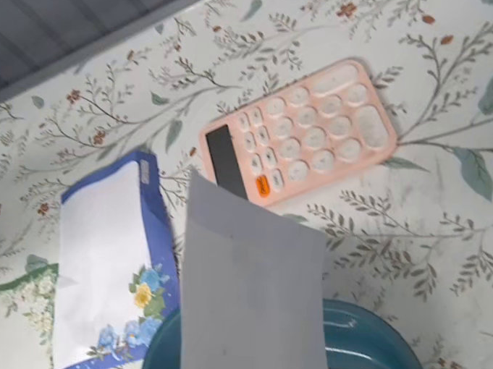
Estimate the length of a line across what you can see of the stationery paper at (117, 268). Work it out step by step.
Actual size ~ 17.0 cm
Edges: (115, 365), (121, 159)
Apparent size = sqrt((121 - 115)**2 + (365 - 159)**2) = 206 px
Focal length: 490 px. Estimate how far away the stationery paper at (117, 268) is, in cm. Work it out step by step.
Distance from the camera = focal length * actual size / apparent size = 490 * 17.0 / 206 = 40.4 cm
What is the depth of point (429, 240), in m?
0.315
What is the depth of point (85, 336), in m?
0.414
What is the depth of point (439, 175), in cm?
32.6
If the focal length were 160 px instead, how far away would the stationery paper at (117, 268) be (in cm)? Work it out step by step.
Distance from the camera = focal length * actual size / apparent size = 160 * 17.0 / 206 = 13.2 cm
